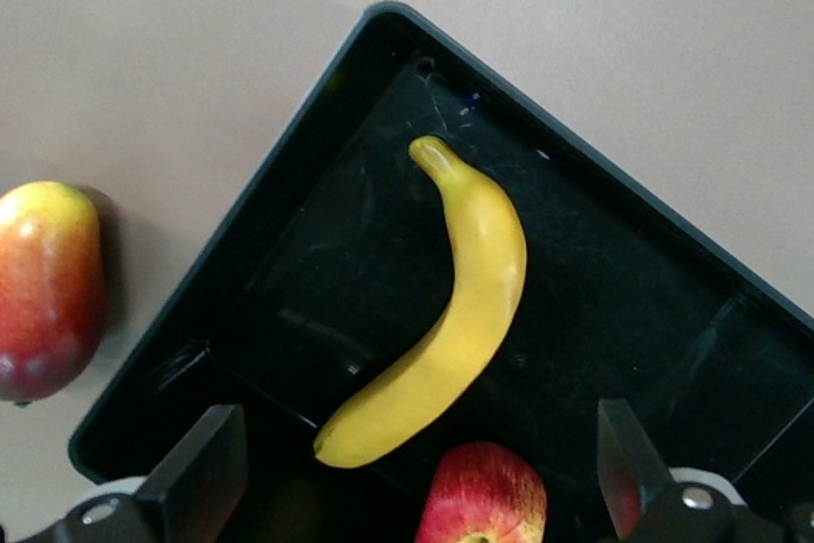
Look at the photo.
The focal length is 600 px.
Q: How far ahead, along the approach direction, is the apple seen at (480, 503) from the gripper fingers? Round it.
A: 12 centimeters
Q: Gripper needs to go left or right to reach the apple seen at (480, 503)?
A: right
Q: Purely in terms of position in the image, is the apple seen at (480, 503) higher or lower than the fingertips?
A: lower
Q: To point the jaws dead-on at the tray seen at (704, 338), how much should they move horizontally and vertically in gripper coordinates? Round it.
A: 15 centimeters right, 4 centimeters down
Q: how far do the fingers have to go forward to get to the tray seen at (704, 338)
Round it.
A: 17 centimeters
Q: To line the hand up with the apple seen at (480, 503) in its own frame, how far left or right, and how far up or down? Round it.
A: 2 centimeters right, 10 centimeters down
